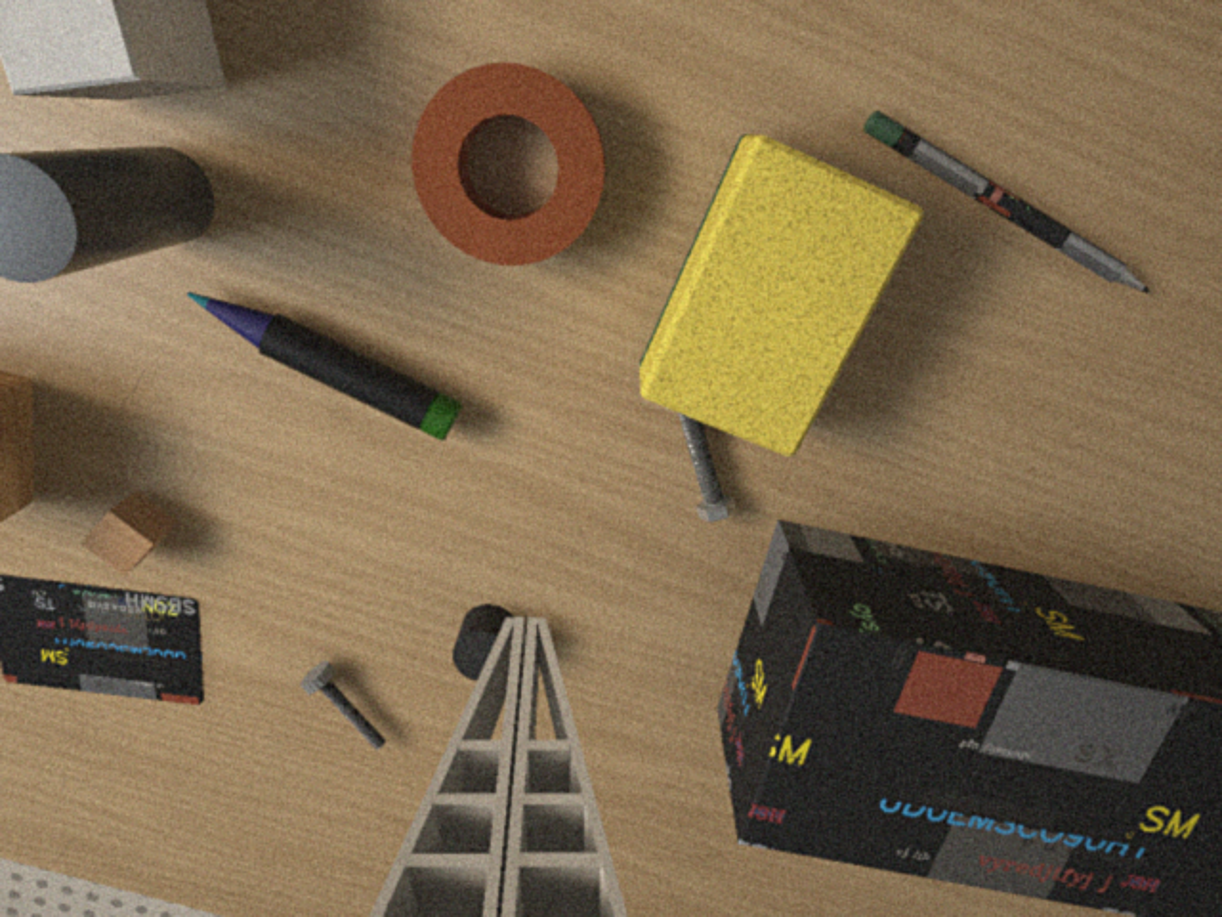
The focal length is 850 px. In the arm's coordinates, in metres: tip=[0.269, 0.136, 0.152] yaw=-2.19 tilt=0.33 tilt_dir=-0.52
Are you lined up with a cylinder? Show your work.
Cylinder: at (96, 207)
Going straight down, the gripper lands at: (581, 357)
Error right in the picture ≈ -0.127 m
Error up in the picture ≈ 0.057 m
Picture right, in the arm's axes = (cos(yaw), sin(yaw)) = (cos(-2.19), sin(-2.19)) = (-0.580, -0.814)
Picture up, in the arm's axes = (-sin(yaw), cos(yaw)) = (0.814, -0.580)
Move = error right × picture right + error up × picture up = -0.127 × (-0.580, -0.814) + 0.057 × (0.814, -0.580) = (0.120, 0.070) m
Goal = tip + move = (0.269, 0.136) + (0.120, 0.070) = (0.389, 0.206) m
Length of the move = √(0.120² + 0.070²) = 0.139 m
Lined up (within 0.02 m)? 0.139 ≥ 0.02, so no
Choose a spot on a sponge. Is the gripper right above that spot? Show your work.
Sponge: at (774, 293)
Going straight down, the gripper lands at: (581, 357)
Error right in the picture ≈ 0.062 m
Error up in the picture ≈ 0.032 m
Picture right, in the arm's axes = (cos(yaw), sin(yaw)) = (cos(-2.19), sin(-2.19)) = (-0.580, -0.814)
Picture up, in the arm's axes = (-sin(yaw), cos(yaw)) = (0.814, -0.580)
Move = error right × picture right + error up × picture up = 0.062 × (-0.580, -0.814) + 0.032 × (0.814, -0.580) = (-0.010, -0.069) m
Goal = tip + move = (0.269, 0.136) + (-0.010, -0.069) = (0.259, 0.067) m
Length of the move = √((-0.010)² + (-0.069)²) = 0.070 m
Lined up (within 0.02 m)? 0.070 ≥ 0.02, so no
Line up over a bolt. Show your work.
Bolt: at (705, 472)
Going straight down, the gripper lands at: (581, 357)
Error right in the picture ≈ 0.047 m
Error up in the picture ≈ -0.040 m
Picture right, in the arm's axes = (cos(yaw), sin(yaw)) = (cos(-2.19), sin(-2.19)) = (-0.580, -0.814)
Picture up, in the arm's axes = (-sin(yaw), cos(yaw)) = (0.814, -0.580)
Move = error right × picture right + error up × picture up = 0.047 × (-0.580, -0.814) + (-0.040) × (0.814, -0.580) = (-0.060, -0.015) m
Goal = tip + move = (0.269, 0.136) + (-0.060, -0.015) = (0.209, 0.121) m
Length of the move = √((-0.060)² + (-0.015)²) = 0.062 m
Lined up before the move (within 0.02 m)? 0.062 ≥ 0.02, so no
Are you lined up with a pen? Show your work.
Pen: at (999, 199)
Going straight down, the gripper lands at: (581, 357)
Error right in the picture ≈ 0.139 m
Error up in the picture ≈ 0.060 m
Picture right, in the arm's axes = (cos(yaw), sin(yaw)) = (cos(-2.19), sin(-2.19)) = (-0.580, -0.814)
Picture up, in the arm's axes = (-sin(yaw), cos(yaw)) = (0.814, -0.580)
Move = error right × picture right + error up × picture up = 0.139 × (-0.580, -0.814) + 0.060 × (0.814, -0.580) = (-0.032, -0.148) m
Goal = tip + move = (0.269, 0.136) + (-0.032, -0.148) = (0.237, -0.012) m
Length of the move = √((-0.032)² + (-0.148)²) = 0.151 m
Lined up (within 0.02 m)? 0.151 ≥ 0.02, so no
